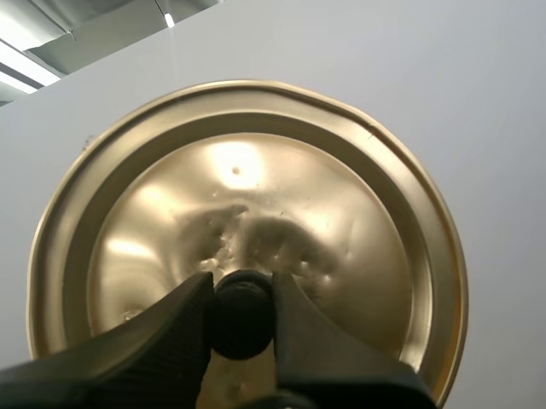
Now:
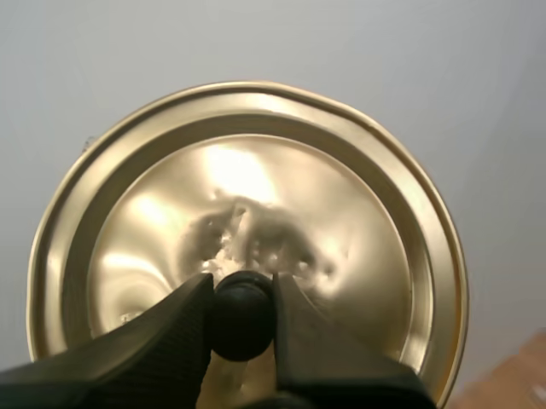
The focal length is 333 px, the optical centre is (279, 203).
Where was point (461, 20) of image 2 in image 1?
out of view
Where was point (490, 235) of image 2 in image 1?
out of view
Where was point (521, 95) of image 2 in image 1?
out of view
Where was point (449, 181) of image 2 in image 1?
out of view
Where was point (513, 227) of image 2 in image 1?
out of view
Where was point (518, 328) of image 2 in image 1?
out of view
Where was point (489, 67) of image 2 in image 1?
out of view
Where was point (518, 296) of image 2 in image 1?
out of view
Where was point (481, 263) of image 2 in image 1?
out of view
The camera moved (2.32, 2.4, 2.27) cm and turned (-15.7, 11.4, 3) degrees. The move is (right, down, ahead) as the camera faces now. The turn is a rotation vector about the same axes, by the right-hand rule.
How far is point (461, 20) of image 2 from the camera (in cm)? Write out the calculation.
In image 1: out of view, so can't triangulate
Depth ≈ 37.1 cm
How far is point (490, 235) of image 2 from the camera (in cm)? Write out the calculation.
In image 1: out of view, so can't triangulate
Depth ≈ 47.2 cm
